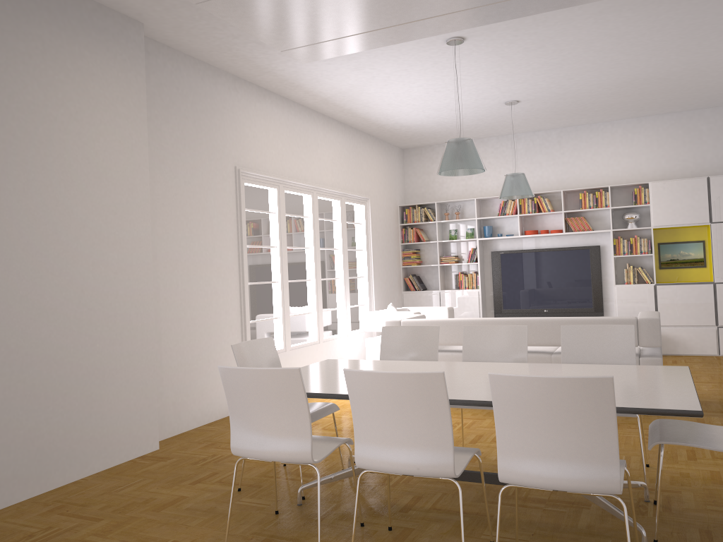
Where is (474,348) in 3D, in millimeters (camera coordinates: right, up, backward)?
(833, -665, -4601)

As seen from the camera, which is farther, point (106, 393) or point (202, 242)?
point (202, 242)

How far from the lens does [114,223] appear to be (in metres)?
4.79

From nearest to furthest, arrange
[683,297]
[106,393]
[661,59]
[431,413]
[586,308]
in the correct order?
1. [431,413]
2. [106,393]
3. [661,59]
4. [683,297]
5. [586,308]

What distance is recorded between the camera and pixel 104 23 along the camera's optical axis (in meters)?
4.80

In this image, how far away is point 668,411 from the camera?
8.65ft

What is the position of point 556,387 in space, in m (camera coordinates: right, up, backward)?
(0.75, -0.50, -2.40)

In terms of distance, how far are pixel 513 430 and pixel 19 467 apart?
126 inches

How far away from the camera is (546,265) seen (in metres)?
9.78

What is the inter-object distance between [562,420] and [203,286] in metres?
4.22

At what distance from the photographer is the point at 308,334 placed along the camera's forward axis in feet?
25.6

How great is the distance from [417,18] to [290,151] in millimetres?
2999

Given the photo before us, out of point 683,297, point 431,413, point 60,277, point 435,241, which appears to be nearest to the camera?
point 431,413

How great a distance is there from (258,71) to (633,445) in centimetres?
491

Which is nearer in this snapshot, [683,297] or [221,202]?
[221,202]

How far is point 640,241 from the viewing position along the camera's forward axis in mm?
9073

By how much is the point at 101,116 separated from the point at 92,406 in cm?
215

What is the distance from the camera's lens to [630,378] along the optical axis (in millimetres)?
3364

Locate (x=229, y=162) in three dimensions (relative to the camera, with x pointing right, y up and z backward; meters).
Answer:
(-1.35, 0.98, -6.44)

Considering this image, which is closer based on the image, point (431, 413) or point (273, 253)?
point (431, 413)

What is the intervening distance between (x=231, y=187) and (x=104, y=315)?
2207 millimetres

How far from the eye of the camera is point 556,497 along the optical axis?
143 inches

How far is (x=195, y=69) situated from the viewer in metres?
6.03
